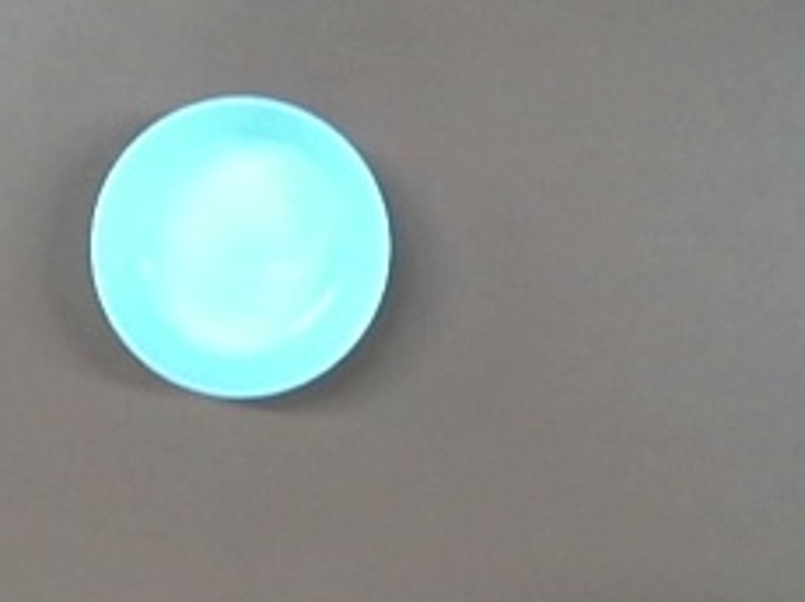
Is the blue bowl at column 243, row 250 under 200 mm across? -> yep
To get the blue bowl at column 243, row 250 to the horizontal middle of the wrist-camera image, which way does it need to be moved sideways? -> right
